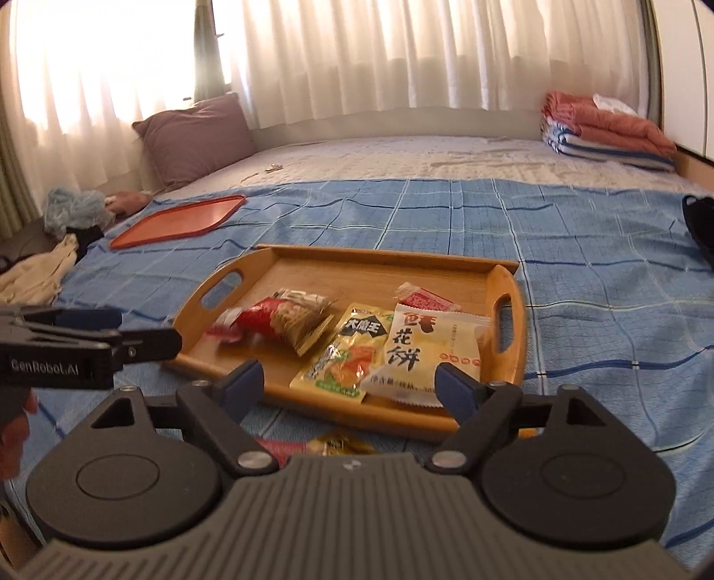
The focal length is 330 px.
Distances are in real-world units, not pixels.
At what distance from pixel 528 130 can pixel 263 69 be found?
1.357 metres

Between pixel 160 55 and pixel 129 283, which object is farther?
pixel 160 55

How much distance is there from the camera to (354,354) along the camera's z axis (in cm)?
29.1

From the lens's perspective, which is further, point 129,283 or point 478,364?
point 129,283

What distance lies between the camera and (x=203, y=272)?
1.589 feet

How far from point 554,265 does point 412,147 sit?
3.132ft

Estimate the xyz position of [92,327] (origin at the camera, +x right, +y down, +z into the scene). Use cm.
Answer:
(-18.8, 3.1, 18.4)

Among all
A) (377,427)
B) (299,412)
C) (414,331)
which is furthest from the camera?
(414,331)

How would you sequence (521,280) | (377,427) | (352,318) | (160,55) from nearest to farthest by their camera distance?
(377,427), (352,318), (521,280), (160,55)

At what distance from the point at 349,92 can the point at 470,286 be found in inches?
55.34

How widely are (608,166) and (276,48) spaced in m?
1.574

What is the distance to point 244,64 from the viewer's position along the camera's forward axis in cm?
143.7

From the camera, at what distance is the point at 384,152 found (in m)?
1.158

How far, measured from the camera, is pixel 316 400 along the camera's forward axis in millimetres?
237

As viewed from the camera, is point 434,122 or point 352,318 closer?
point 352,318

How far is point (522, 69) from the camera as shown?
112.7cm

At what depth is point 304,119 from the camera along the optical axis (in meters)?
1.553

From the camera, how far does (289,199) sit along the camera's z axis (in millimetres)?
752

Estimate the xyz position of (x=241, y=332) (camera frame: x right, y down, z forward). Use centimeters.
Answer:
(-11.2, 4.8, 32.0)

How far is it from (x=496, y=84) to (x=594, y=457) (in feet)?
5.157

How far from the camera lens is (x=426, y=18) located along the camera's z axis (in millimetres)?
1108

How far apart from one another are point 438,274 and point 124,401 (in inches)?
14.53

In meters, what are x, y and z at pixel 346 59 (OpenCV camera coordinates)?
(-0.031, -1.072, 1.329)
